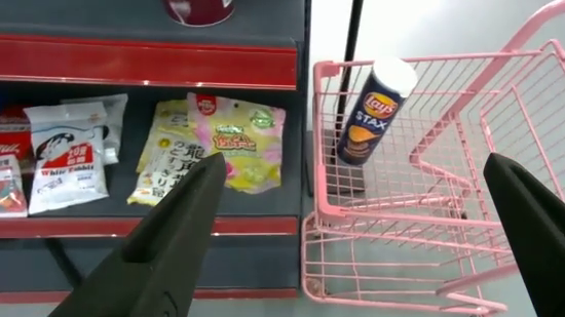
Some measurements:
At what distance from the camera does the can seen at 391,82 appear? 47.5 cm
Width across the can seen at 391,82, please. 6.3 cm
